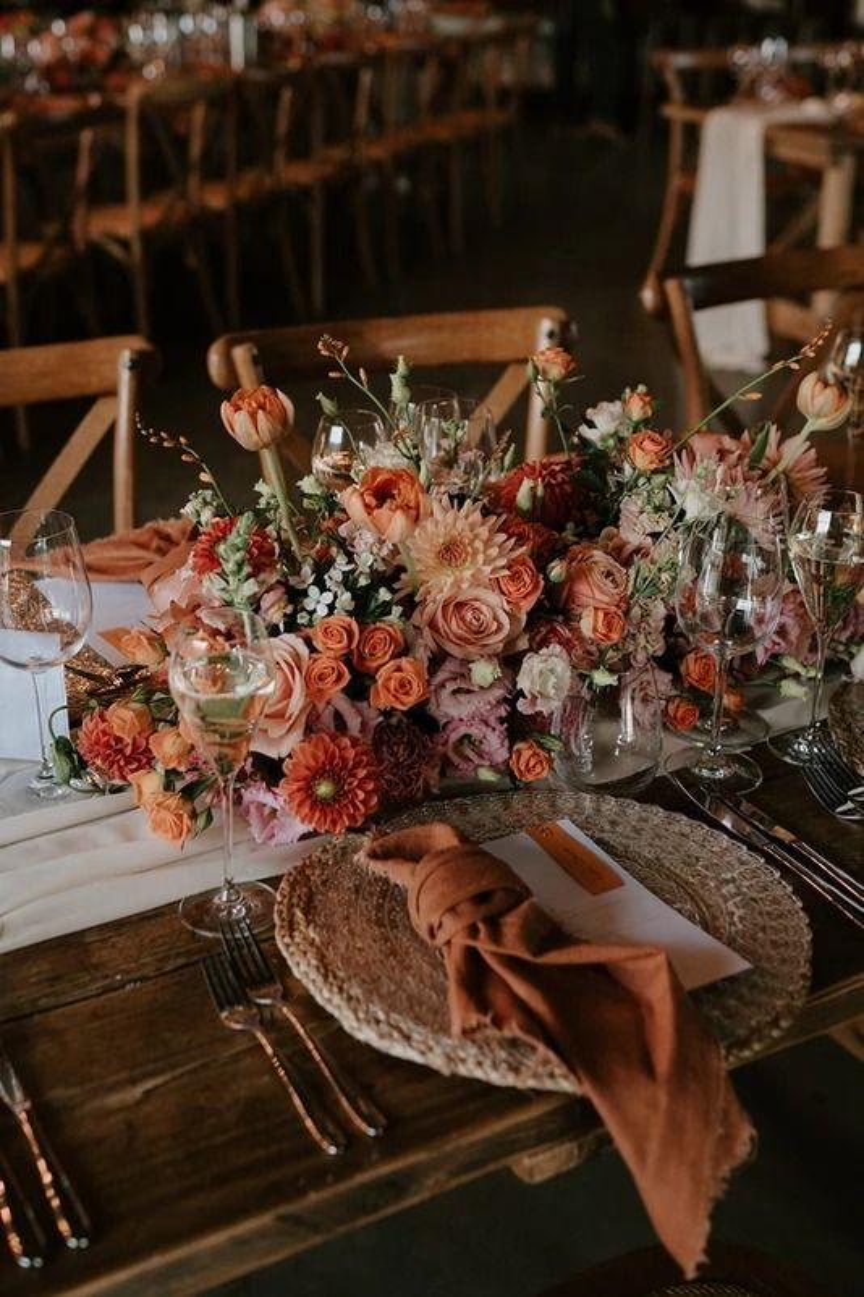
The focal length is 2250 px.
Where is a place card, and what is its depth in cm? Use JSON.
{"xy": [610, 901], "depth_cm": 153.1}
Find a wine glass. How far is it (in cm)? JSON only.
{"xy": [224, 738], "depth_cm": 148.9}
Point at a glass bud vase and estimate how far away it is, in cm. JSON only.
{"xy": [612, 735], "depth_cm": 168.8}
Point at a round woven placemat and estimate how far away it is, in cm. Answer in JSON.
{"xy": [411, 982], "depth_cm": 144.0}
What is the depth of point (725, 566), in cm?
168.0
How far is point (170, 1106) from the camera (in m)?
1.375
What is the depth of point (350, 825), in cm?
157.8
